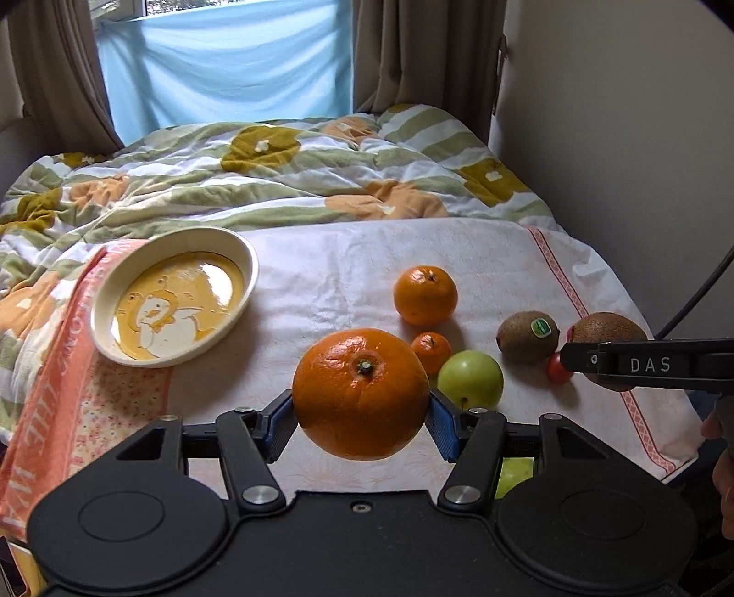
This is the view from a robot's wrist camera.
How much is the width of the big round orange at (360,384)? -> Width-wise, the big round orange at (360,384) comes in at 2.0 in.
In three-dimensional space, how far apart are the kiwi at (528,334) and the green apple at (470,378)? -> The direct distance between the kiwi at (528,334) and the green apple at (470,378) works out to 3.5 in.
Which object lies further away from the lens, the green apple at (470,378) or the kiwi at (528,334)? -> Comparing the kiwi at (528,334) and the green apple at (470,378), the more distant object is the kiwi.
